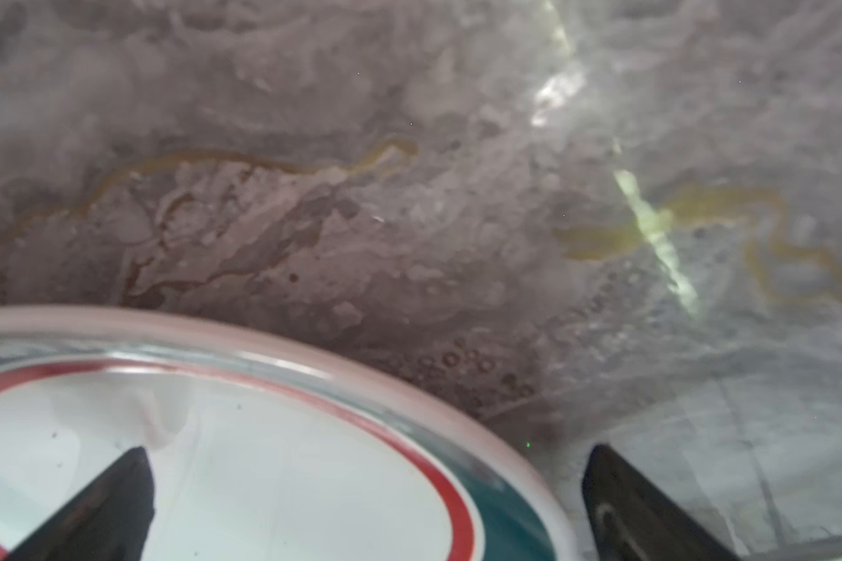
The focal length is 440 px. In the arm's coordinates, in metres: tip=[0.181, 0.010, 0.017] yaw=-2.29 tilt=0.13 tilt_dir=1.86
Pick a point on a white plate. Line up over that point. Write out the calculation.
White plate: pixel (342, 501)
Spot straight below the gripper: (361, 456)
Error right in the image ≈ -0.005 m
Error up in the image ≈ -0.020 m
Image right, in the arm's axes = (cos(yaw), sin(yaw)) = (cos(-2.29), sin(-2.29)) = (-0.659, -0.752)
Image up, in the arm's axes = (-sin(yaw), cos(yaw)) = (0.752, -0.659)
Move = error right × image right + error up × image up = -0.005 × (-0.659, -0.752) + (-0.020) × (0.752, -0.659) = (-0.012, 0.017) m
Goal = tip + move = (0.181, 0.010) + (-0.012, 0.017) = (0.169, 0.027) m
Length of the move = √((-0.012)² + 0.017²) = 0.021 m
Lined up already (within 0.02 m)? 0.021 ≥ 0.02, so no
